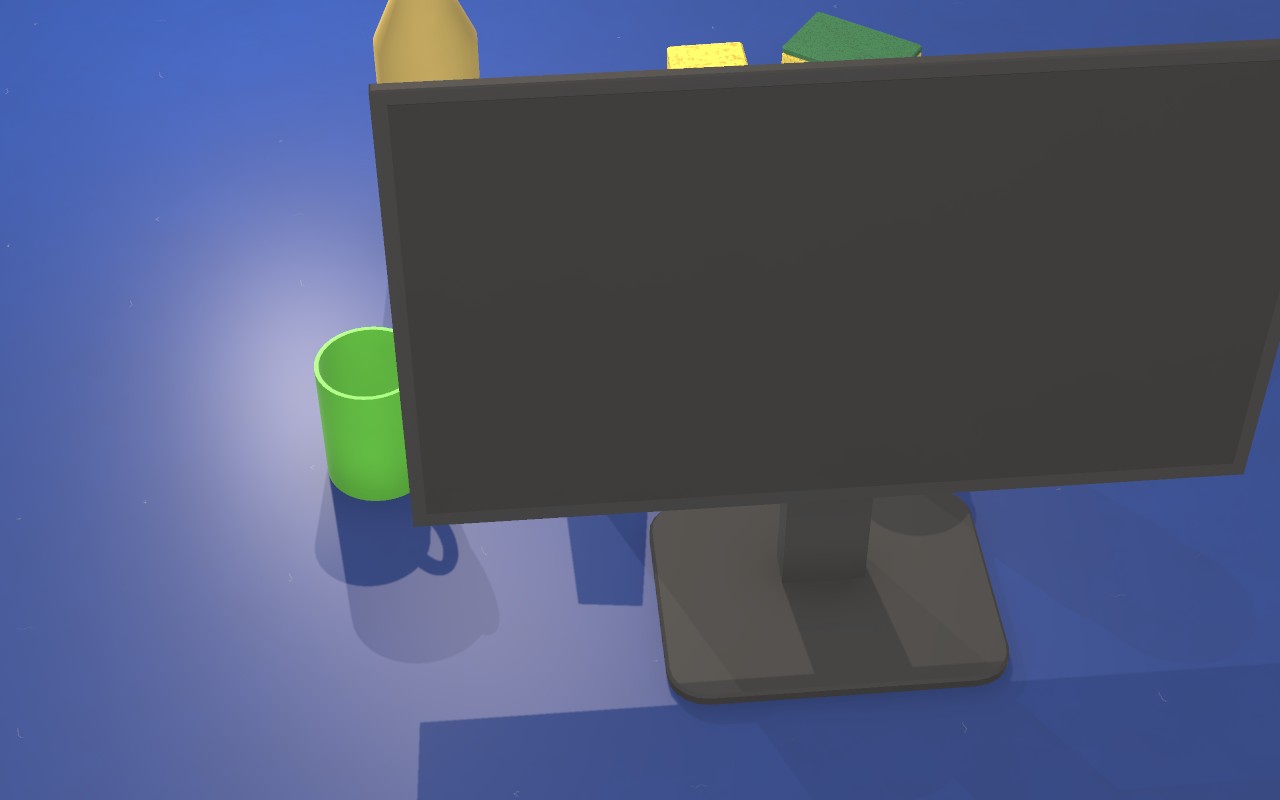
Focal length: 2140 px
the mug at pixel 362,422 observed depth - 1.43 meters
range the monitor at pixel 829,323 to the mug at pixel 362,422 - 0.35 meters
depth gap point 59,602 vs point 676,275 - 0.20 meters
